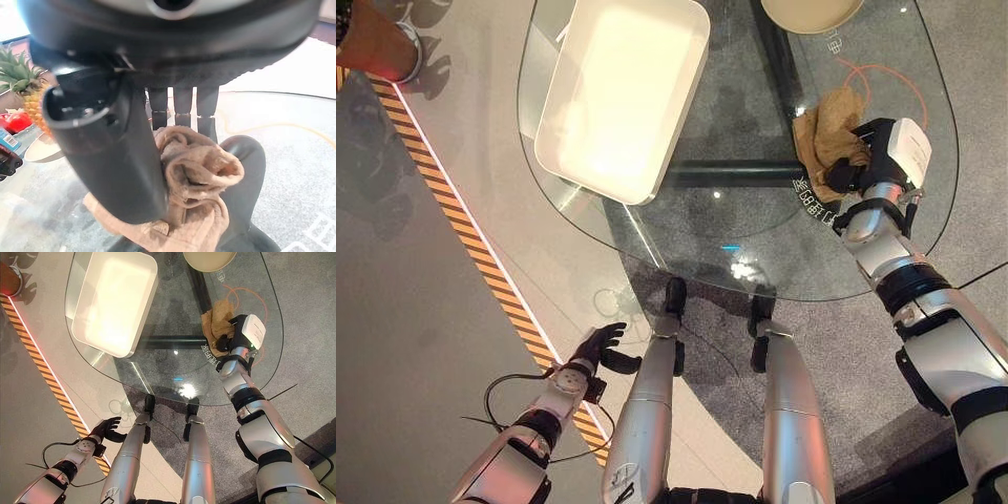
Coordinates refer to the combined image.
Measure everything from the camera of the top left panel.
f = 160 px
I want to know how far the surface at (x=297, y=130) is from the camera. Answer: 23.3 inches
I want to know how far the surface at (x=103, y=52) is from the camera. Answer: 2.1 inches
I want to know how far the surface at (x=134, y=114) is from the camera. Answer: 2.5 inches
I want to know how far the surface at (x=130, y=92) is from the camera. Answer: 2.4 inches
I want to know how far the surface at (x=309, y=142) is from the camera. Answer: 21.2 inches
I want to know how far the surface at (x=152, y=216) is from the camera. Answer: 3.4 inches
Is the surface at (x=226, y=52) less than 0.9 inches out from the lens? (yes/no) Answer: no
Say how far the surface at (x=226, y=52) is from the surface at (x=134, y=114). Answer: 1.6 inches
